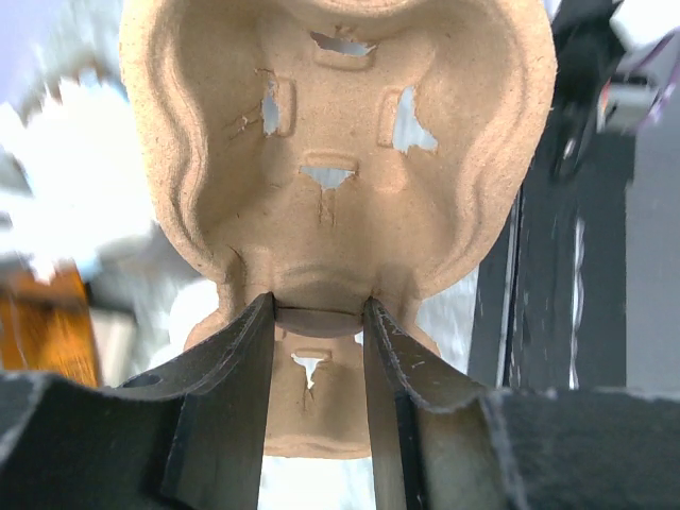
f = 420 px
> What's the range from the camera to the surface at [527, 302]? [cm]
46.9 cm.
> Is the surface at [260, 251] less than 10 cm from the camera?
Nope.
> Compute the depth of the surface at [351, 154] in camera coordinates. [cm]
14.7 cm.
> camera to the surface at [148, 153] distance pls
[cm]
10.9 cm.
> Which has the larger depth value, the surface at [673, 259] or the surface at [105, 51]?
The surface at [105, 51].
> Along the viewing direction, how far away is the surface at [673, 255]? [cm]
45.9 cm.
